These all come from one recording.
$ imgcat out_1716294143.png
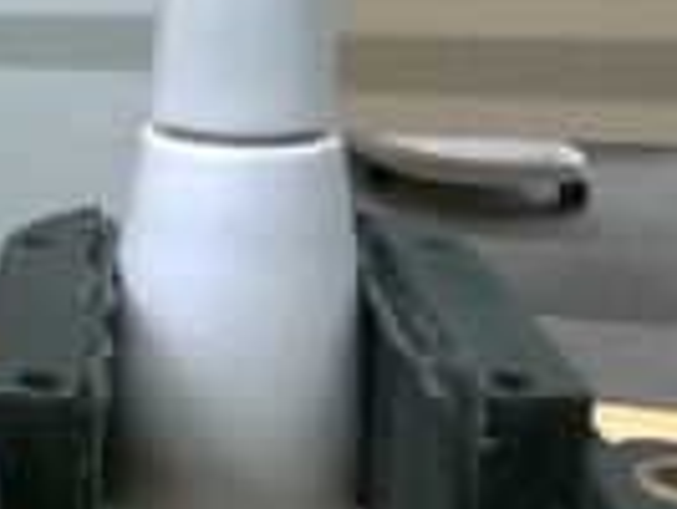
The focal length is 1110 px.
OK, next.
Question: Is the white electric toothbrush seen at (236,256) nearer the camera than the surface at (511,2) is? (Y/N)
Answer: Y

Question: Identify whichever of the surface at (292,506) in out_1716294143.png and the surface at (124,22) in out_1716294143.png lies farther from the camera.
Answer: surface at (124,22) in out_1716294143.png

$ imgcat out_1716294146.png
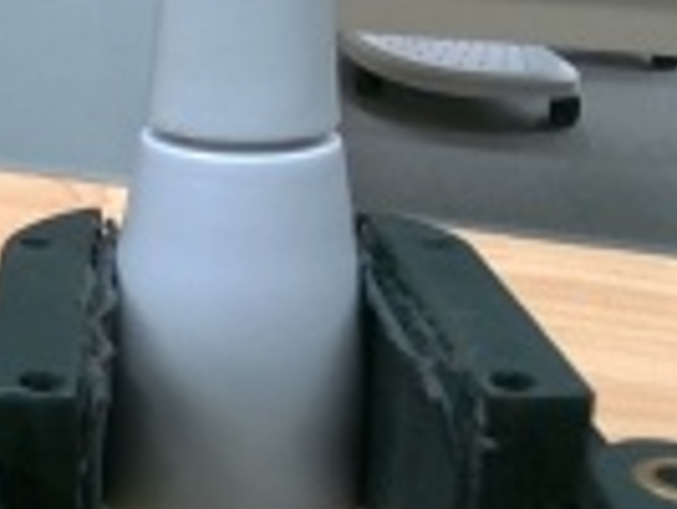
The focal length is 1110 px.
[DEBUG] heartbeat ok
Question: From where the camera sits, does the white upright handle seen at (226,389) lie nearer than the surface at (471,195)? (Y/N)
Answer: Y

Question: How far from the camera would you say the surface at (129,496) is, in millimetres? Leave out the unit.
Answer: 94

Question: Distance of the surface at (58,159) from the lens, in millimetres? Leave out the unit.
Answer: 1543

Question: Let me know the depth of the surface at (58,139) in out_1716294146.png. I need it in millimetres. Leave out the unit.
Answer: 1523

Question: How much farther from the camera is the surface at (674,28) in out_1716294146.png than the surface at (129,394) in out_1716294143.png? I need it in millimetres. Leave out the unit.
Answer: 1265

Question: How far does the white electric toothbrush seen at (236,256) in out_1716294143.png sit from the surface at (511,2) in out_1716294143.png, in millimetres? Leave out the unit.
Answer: 1309

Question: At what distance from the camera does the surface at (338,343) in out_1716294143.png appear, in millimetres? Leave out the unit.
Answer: 95

